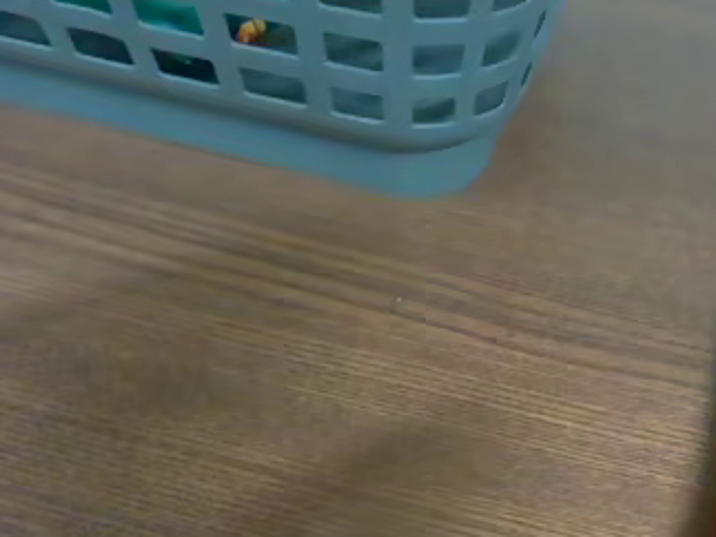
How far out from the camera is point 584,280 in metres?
0.29

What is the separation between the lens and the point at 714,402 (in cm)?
24.2

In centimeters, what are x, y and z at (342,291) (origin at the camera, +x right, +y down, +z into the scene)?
(-0.5, 0.9, 28.8)

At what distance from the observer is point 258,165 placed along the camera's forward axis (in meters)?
0.34

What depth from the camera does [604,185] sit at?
0.33m

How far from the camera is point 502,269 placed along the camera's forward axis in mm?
293

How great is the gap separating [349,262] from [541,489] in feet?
0.40

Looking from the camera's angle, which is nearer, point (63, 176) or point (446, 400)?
point (446, 400)

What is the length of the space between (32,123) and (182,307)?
0.14 meters

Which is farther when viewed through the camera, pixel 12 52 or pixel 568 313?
pixel 12 52

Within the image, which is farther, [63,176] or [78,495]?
[63,176]

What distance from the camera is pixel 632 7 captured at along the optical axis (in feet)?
1.46

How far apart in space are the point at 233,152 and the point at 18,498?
16.9cm

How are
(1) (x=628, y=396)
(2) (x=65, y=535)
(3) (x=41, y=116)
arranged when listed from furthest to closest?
(3) (x=41, y=116) > (1) (x=628, y=396) > (2) (x=65, y=535)

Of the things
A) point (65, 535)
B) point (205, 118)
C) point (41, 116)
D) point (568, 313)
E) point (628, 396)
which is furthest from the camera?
point (41, 116)

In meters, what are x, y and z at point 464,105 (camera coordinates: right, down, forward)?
(0.041, -0.061, 0.272)

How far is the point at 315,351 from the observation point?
26.9 cm

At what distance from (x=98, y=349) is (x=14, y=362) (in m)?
0.03

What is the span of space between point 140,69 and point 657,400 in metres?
0.24

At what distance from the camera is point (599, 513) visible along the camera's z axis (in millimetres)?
217

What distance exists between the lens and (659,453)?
0.23 m

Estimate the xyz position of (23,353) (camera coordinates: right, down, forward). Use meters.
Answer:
(-0.115, 0.031, 0.275)

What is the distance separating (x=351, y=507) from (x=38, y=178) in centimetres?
20.9
